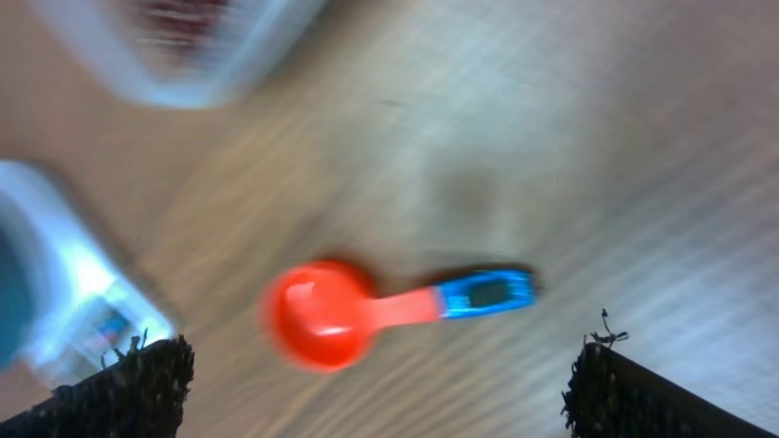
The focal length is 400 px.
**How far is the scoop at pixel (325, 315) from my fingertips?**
0.152 m

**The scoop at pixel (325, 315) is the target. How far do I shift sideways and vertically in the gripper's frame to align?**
left by 0.038 m, down by 0.083 m

